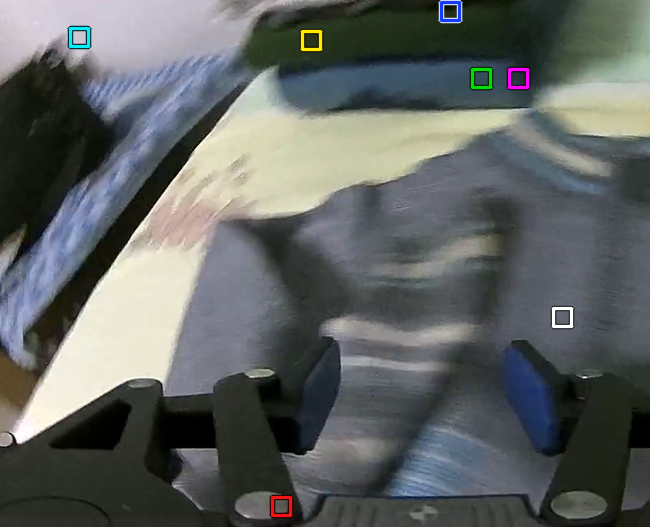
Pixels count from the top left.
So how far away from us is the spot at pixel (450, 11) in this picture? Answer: 0.267 m
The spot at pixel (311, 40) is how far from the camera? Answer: 0.331 m
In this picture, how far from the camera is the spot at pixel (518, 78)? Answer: 0.290 m
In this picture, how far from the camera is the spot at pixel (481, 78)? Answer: 0.301 m
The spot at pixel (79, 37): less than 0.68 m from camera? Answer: no
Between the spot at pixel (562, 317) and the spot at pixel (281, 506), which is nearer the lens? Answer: the spot at pixel (281, 506)
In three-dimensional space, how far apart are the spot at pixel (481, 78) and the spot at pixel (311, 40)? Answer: 0.114 m
